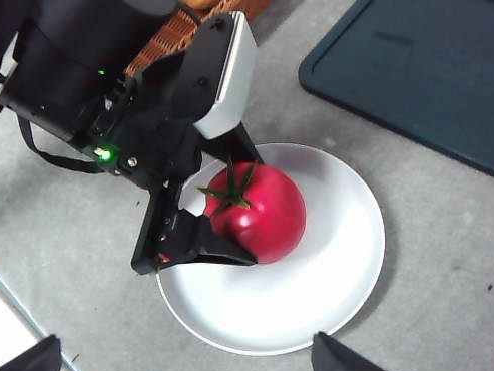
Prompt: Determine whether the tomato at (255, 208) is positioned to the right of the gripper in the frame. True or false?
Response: True.

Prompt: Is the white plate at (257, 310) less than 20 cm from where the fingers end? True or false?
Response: False.

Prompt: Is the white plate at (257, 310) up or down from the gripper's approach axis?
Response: Down.

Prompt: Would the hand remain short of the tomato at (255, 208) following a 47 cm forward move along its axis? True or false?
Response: False.

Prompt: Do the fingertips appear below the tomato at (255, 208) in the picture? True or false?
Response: True.

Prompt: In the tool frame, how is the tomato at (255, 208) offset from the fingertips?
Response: Right by 4.7 cm, then down by 2.0 cm, then forward by 19.3 cm.

